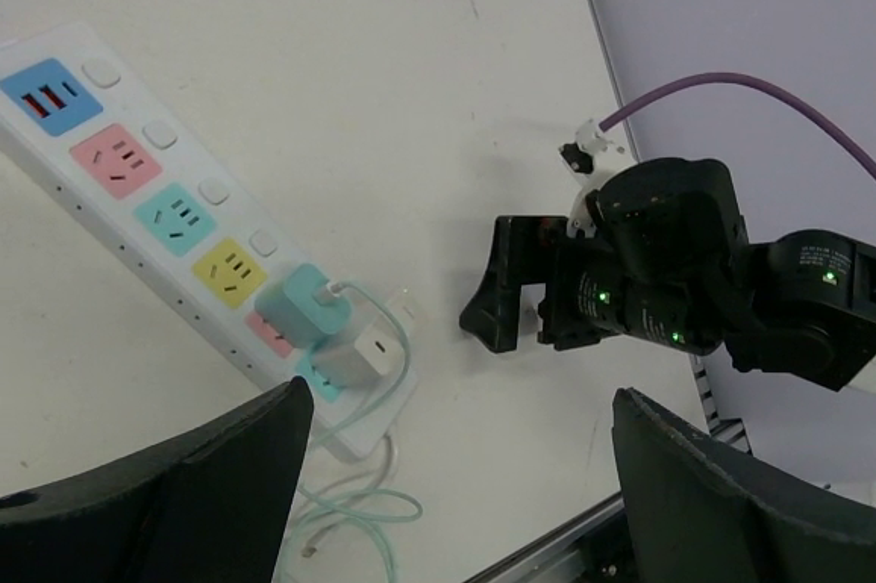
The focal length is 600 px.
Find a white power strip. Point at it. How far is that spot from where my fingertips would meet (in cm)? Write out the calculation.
Where the fingertips would meet: pixel (459, 398), depth ≈ 14.9 cm
White power strip: pixel (85, 130), depth ≈ 31.7 cm
Ahead = object depth - fingertip depth = 31.7 - 14.9 = 16.8 cm
Right of the fingertips ≈ -20.9 cm
Down from the fingertips ≈ -12.4 cm
Distance = sqrt(ahead^2 + right^2 + down^2) = sqrt(16.8^2 + (-20.9)^2 + (-12.4)^2) = 29.5 cm
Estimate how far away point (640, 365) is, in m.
0.69
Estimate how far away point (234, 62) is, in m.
0.42
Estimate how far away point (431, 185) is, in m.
0.52
